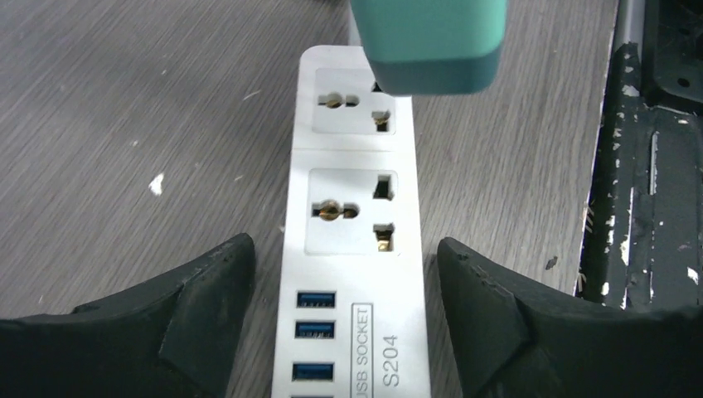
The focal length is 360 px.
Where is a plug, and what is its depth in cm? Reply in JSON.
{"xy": [427, 42], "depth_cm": 6.0}
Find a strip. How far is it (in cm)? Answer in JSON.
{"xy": [352, 257], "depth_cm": 12.4}
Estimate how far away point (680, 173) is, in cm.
17.7
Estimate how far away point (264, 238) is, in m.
0.157
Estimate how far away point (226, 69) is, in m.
0.193
